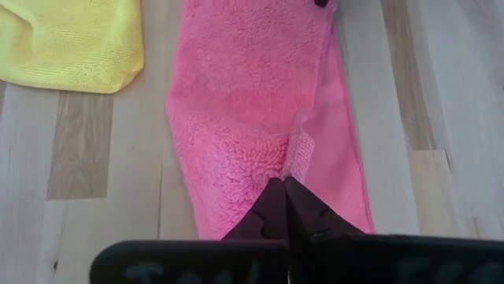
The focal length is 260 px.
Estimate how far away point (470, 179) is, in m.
0.23
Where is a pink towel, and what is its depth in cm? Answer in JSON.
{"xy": [257, 109], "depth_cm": 20.5}
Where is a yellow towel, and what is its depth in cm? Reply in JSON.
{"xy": [72, 47], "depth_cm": 22.0}
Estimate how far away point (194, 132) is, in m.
0.19
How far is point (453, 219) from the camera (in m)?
0.22
